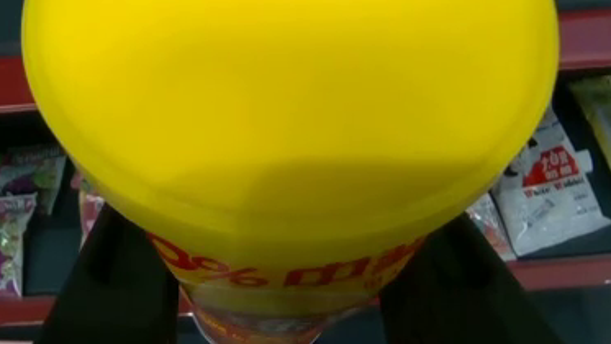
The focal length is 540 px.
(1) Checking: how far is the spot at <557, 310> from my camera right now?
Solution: 110.2 cm.
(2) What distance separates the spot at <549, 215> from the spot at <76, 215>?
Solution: 63.8 cm.
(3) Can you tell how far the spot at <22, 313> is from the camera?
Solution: 65.4 cm.
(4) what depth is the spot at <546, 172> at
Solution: 76.5 cm.
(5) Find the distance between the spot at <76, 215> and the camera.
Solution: 72.0 cm.
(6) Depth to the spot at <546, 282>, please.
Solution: 73.7 cm.
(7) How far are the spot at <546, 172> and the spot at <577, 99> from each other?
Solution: 16.0 cm.
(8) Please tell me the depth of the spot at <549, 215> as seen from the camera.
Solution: 74.8 cm.
